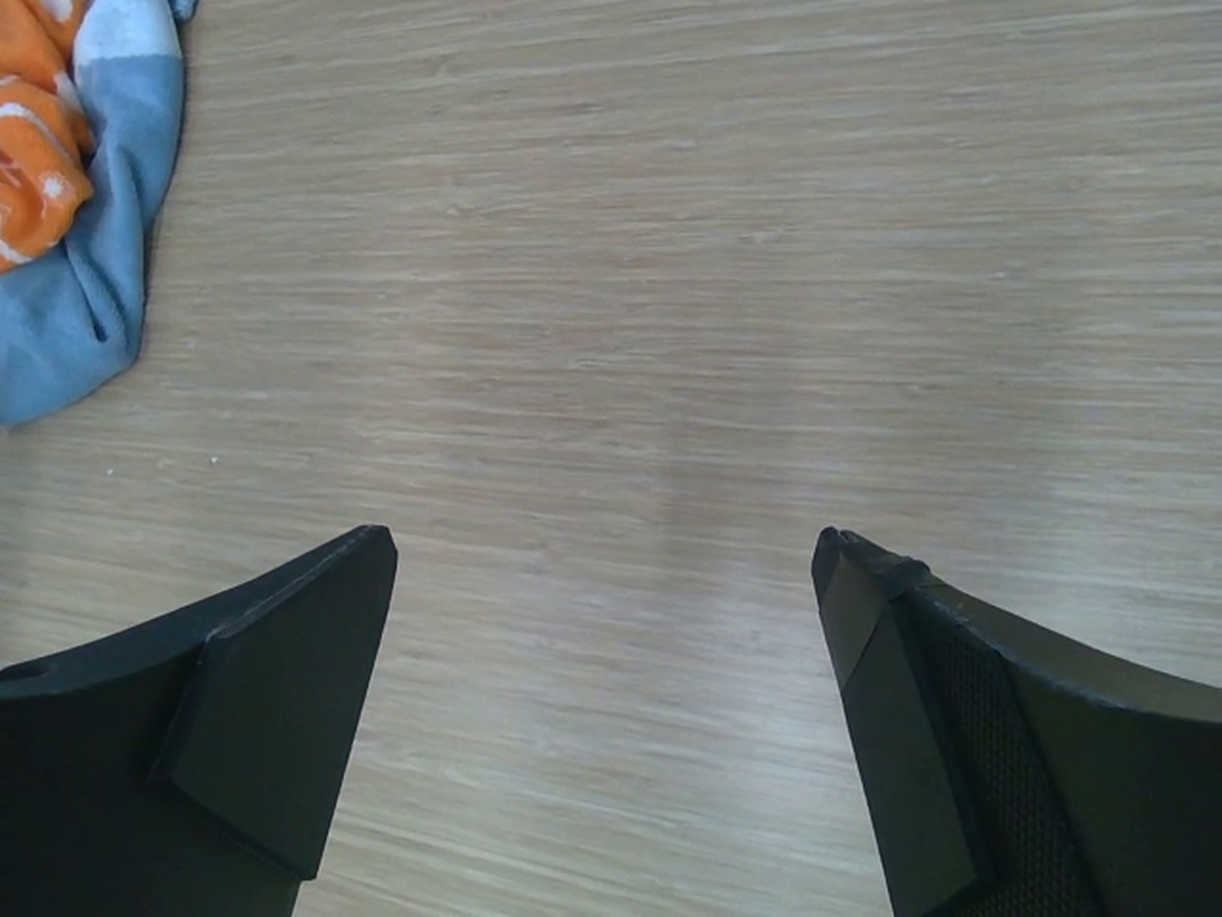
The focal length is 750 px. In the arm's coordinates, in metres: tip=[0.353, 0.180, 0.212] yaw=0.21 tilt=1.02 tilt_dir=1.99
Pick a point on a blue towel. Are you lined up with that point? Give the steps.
Blue towel: pixel (69, 304)
Going straight down, the gripper lands at: (749, 545)
Error right in the image ≈ -0.378 m
Error up in the image ≈ 0.133 m
Image right, in the arm's axes = (cos(yaw), sin(yaw)) = (cos(0.21), sin(0.21)) = (0.978, 0.208)
Image up, in the arm's axes = (-sin(yaw), cos(yaw)) = (-0.208, 0.978)
Move = error right * image right + error up * image up = -0.378 * (0.978, 0.208) + 0.133 * (-0.208, 0.978) = (-0.397, 0.051) m
Goal = tip + move = (0.353, 0.180) + (-0.397, 0.051) = (-0.044, 0.231) m
Length of the move = sqrt((-0.397)^2 + 0.051^2) = 0.400 m
Lined up (within 0.02 m)? 0.400 >= 0.02, so no
